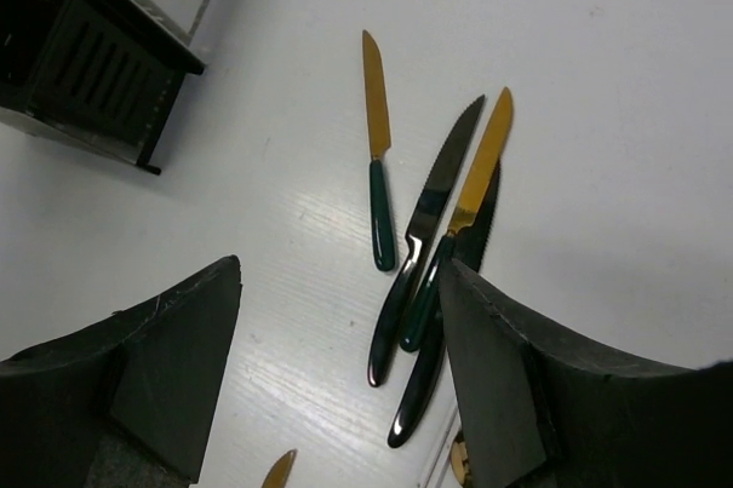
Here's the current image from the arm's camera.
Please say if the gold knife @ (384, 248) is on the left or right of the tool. right
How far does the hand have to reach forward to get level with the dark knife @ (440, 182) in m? approximately 0.150m
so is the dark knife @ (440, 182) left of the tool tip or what no
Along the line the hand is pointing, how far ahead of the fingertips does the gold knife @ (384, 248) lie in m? approximately 0.110m
